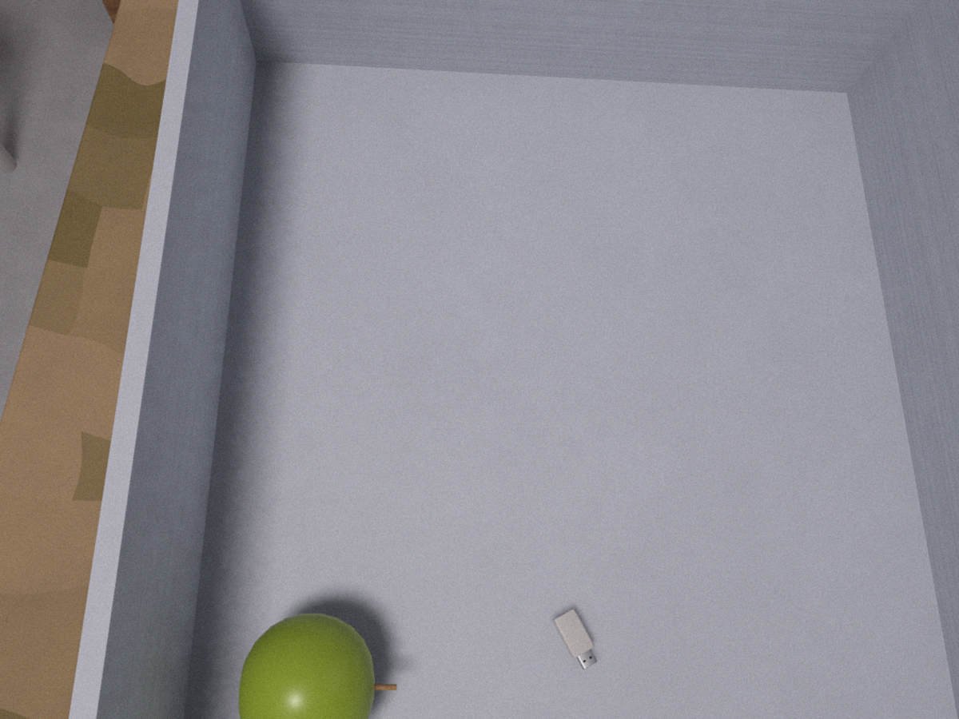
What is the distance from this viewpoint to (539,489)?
429 millimetres

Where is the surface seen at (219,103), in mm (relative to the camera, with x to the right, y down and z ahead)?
(-134, -132, 415)

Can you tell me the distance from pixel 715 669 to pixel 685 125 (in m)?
0.324

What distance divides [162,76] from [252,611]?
32.5cm

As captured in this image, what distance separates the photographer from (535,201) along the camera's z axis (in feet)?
1.594

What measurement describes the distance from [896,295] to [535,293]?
211mm

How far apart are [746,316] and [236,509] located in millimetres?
304

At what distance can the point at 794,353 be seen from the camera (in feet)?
1.532

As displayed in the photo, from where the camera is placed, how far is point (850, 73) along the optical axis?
513mm

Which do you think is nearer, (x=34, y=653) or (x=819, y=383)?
(x=34, y=653)

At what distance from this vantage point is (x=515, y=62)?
50.4cm

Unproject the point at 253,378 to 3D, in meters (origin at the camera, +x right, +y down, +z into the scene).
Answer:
(-0.122, 0.010, 0.436)

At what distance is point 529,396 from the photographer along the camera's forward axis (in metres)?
0.445

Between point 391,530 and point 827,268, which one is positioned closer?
point 391,530

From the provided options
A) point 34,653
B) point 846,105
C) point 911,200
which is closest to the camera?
point 34,653

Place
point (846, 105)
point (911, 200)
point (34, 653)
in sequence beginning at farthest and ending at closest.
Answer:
point (846, 105)
point (911, 200)
point (34, 653)

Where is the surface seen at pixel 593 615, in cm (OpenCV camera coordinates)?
(5.8, 13.0, 41.0)

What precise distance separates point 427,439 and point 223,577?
12.3 cm

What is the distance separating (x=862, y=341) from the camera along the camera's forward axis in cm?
47.3

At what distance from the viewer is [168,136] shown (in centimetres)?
34.7

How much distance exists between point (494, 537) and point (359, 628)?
3.19 inches

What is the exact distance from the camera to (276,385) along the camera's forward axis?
0.436 meters

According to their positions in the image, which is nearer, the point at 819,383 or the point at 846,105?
the point at 819,383
